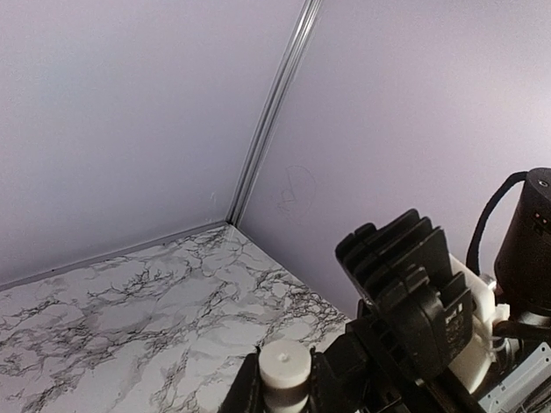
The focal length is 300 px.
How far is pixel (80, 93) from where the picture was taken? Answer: 39.4 centimetres
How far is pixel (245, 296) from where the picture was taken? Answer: 63.2 centimetres
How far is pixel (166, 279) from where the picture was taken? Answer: 59.1 centimetres
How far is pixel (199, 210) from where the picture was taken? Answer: 79.0 centimetres
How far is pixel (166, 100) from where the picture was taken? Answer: 53.4 centimetres
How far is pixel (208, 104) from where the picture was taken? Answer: 62.0 centimetres
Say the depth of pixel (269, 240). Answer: 85.6 centimetres
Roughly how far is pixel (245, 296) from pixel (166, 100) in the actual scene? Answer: 44.6 centimetres
